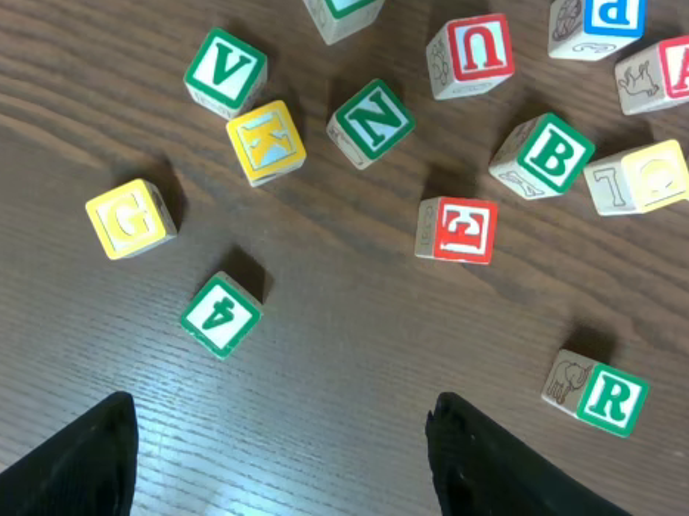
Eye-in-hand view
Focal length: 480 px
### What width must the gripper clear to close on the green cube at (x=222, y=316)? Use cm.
Best guess: 2.9cm.

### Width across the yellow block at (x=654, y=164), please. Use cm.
It measures about 3.0cm.

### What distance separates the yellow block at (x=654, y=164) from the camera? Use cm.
23.2cm, roughly.

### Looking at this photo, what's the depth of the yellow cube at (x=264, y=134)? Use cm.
Roughly 22.6cm from the viewpoint.

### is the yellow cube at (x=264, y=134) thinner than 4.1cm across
yep

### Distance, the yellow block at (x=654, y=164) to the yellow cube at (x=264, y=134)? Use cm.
Best guess: 19.1cm.

